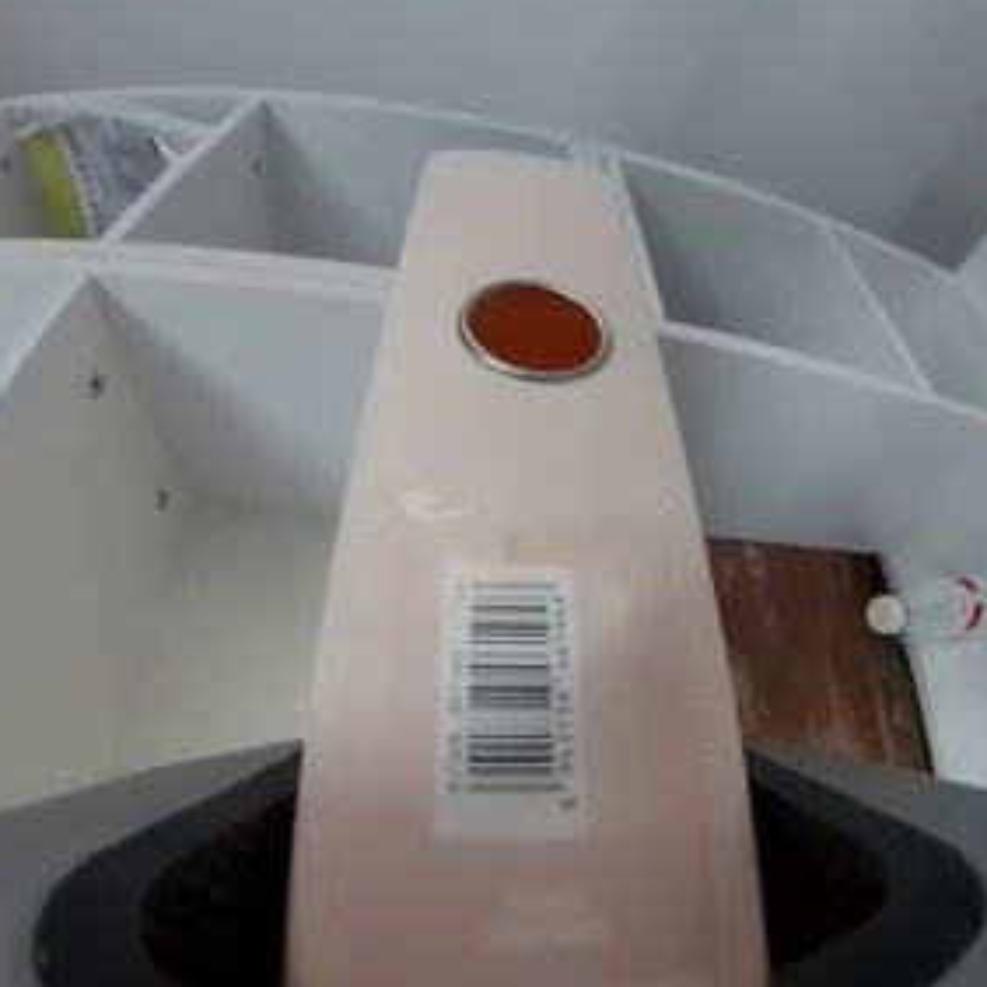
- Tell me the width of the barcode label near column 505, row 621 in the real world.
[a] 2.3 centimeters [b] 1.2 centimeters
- [a]
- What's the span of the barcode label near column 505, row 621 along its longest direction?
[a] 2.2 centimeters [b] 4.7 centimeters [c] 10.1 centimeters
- [b]
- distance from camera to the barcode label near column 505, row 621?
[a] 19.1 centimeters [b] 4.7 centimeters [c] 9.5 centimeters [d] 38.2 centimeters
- [c]
